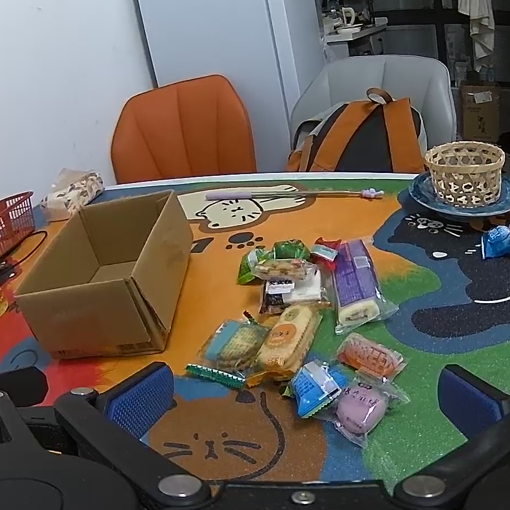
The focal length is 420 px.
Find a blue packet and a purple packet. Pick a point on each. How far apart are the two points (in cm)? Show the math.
Blue packet: pixel (314, 386), depth: about 31.9 cm
Purple packet: pixel (361, 409), depth: about 30.1 cm
Offset in the image plane: about 3.8 cm
Depth offset = 31.9 - 30.1 = 1.8 cm
Straight-line distance = sqrt(offset in the image plane^2 + depth offset^2) = sqrt(3.8^2 + 1.8^2) = 4.2 cm
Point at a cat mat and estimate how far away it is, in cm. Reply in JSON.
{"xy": [486, 345], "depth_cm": 36.0}
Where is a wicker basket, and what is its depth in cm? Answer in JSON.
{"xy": [464, 172], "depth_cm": 49.8}
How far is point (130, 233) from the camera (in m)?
0.555
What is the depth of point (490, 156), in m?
0.558
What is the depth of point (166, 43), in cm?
126.5
